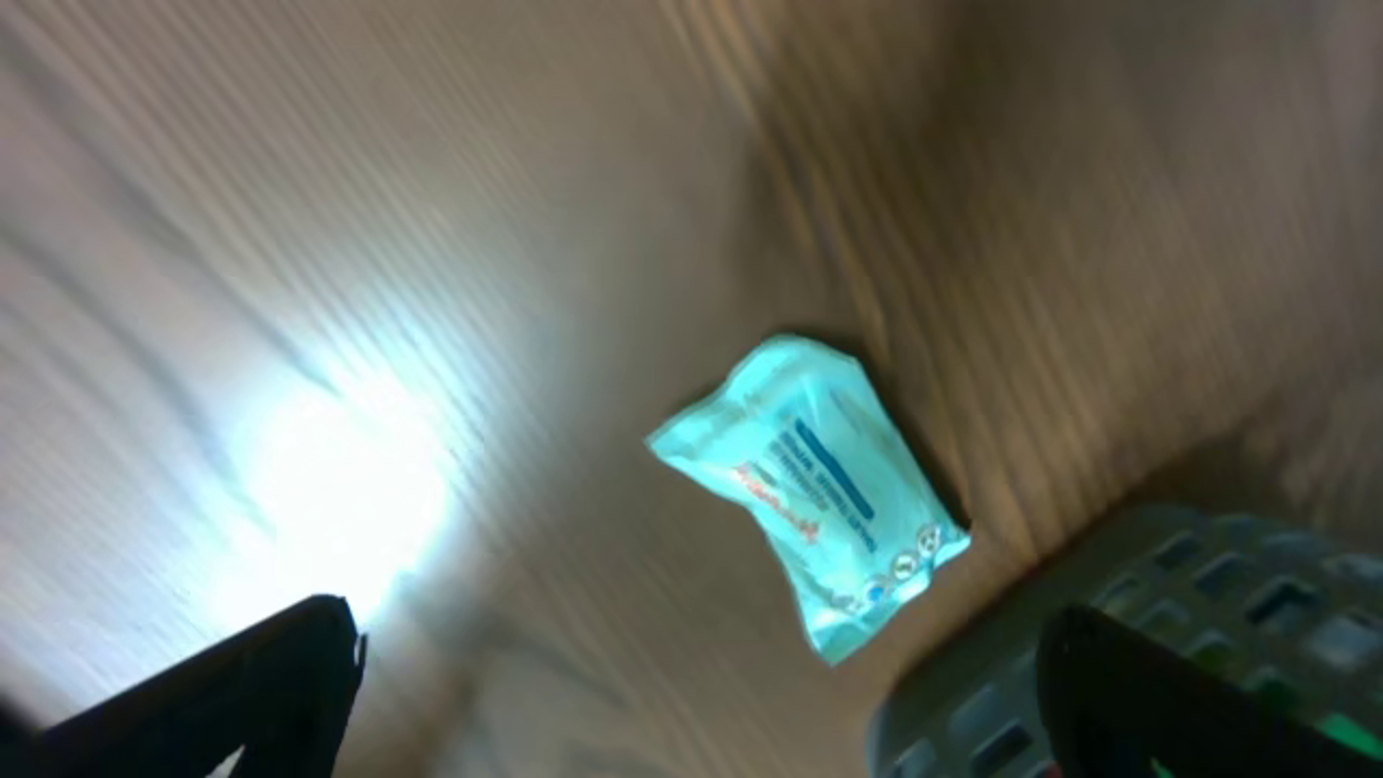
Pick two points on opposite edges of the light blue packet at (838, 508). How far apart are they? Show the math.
True span ≈ 12.3 cm
Edge pixels: (731, 377), (912, 598)
Span in the image = √((912 - 731)² + (598 - 377)²) = 286 px
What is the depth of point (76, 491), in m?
0.272
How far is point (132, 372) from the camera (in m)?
0.265
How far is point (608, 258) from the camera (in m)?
0.275
